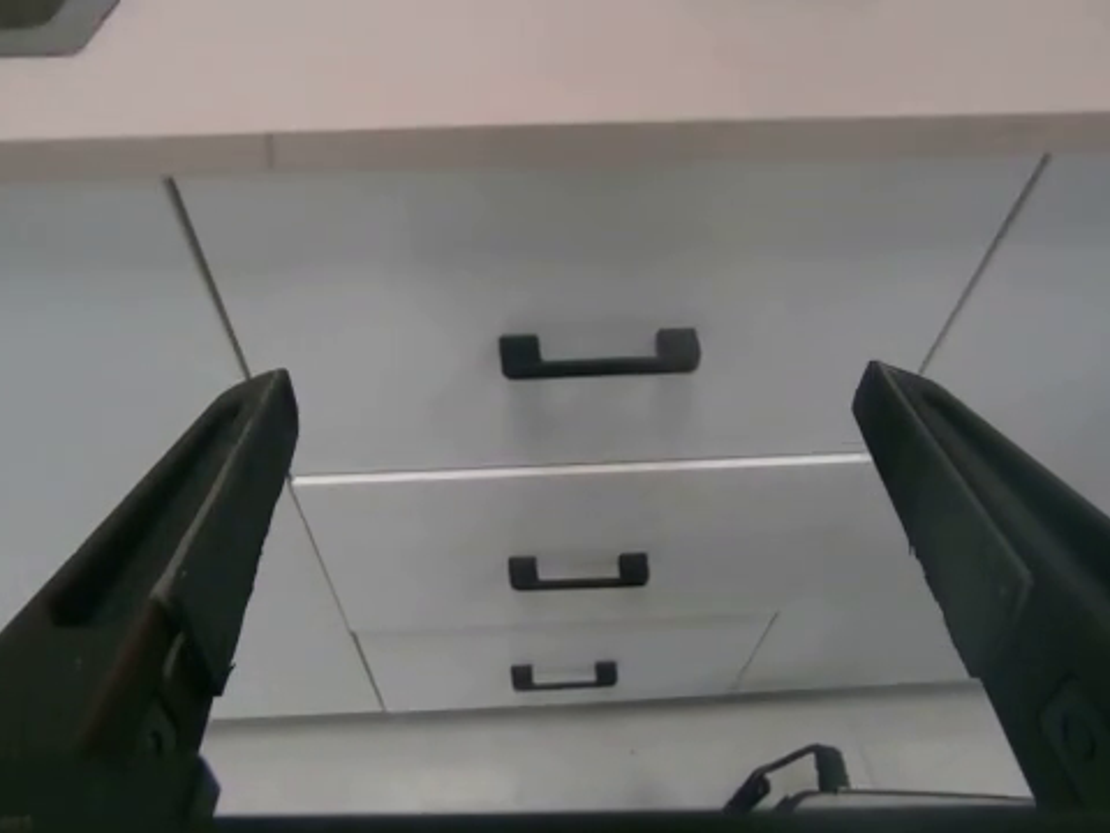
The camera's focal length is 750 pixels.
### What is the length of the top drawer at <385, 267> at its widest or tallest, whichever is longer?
around 34.4 centimetres

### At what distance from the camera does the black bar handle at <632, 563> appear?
around 54.3 centimetres

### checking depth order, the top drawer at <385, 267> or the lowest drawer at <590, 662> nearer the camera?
the top drawer

